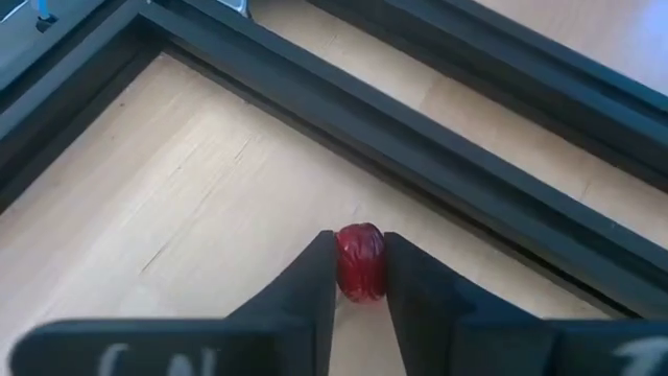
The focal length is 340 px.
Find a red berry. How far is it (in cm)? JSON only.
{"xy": [360, 262], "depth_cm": 9.6}
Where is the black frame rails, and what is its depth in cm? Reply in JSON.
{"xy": [418, 136], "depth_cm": 11.7}
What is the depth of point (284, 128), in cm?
14.4
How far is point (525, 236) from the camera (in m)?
0.108
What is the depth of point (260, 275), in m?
0.121
